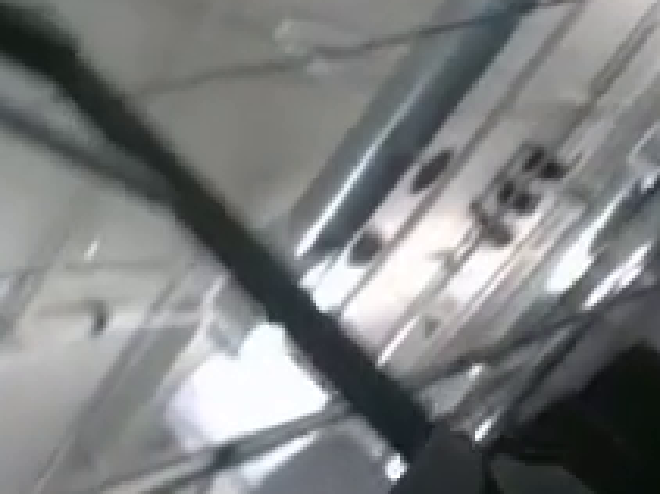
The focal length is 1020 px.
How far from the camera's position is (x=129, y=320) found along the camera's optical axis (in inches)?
119.37

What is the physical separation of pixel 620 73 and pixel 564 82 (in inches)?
11.28

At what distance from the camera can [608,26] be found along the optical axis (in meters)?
3.604

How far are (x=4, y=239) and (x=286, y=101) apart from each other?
0.872 m

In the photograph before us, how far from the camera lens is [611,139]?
404.9 cm

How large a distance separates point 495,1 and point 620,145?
1175 mm

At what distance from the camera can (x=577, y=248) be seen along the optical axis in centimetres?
422.6

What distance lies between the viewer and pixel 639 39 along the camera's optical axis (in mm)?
3746

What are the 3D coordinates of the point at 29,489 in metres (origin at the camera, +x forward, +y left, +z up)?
(3.161, 0.929, -0.754)

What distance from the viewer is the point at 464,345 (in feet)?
13.477

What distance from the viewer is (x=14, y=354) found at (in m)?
2.775

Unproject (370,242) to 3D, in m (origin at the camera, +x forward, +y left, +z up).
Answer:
(3.531, -0.145, 0.013)

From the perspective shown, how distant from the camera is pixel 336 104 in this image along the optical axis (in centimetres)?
308.0

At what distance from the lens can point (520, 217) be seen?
12.694ft

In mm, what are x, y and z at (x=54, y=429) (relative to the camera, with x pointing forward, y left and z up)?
(3086, 828, -555)

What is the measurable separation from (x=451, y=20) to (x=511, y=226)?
1.012 metres
